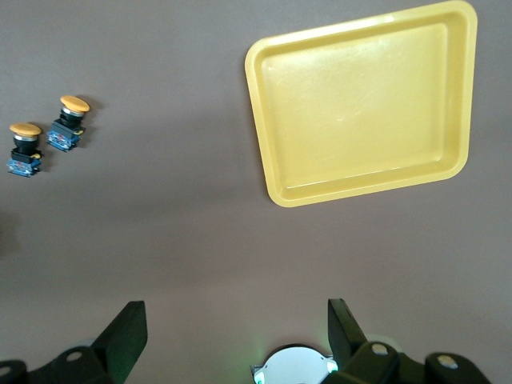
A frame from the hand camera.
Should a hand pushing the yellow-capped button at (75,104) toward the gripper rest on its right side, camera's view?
no
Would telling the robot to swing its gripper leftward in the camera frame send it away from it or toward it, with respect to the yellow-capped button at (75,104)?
toward it
